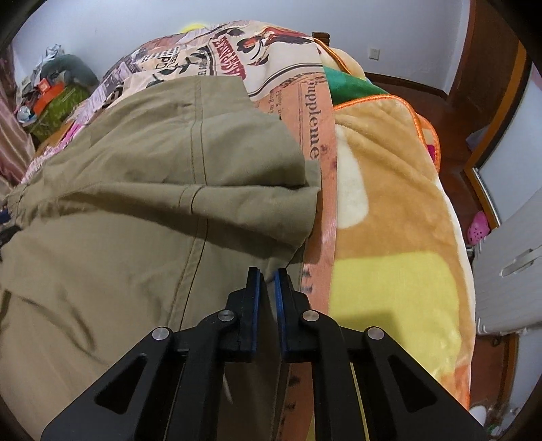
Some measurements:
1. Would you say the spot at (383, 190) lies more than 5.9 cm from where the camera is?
Yes
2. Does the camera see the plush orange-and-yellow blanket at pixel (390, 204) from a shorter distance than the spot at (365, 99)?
Yes
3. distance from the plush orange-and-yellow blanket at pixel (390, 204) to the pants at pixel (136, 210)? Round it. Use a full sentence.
Between the plush orange-and-yellow blanket at pixel (390, 204) and the pants at pixel (136, 210), the distance is 19 cm.
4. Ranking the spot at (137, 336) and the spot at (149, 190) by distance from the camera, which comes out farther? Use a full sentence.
In terms of distance to the camera, between the spot at (137, 336) and the spot at (149, 190) the larger belongs to the spot at (149, 190).
